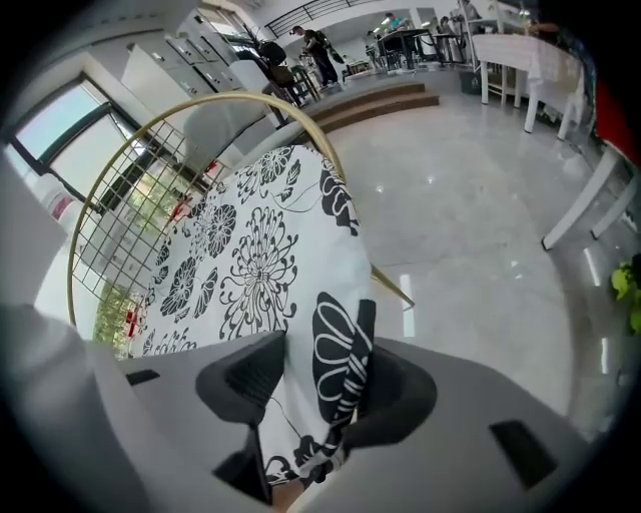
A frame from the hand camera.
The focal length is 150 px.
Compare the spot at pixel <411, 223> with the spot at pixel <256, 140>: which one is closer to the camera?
the spot at pixel <411, 223>
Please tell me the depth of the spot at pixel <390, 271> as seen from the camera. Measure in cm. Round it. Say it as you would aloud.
fifty-three centimetres
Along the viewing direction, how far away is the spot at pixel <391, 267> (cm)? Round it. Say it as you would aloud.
fifty-three centimetres
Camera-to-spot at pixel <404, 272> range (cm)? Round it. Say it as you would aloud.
fifty centimetres
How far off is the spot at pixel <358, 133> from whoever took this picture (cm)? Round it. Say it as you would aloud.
one hundred ten centimetres
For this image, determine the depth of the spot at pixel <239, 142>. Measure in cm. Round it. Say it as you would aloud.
one hundred four centimetres
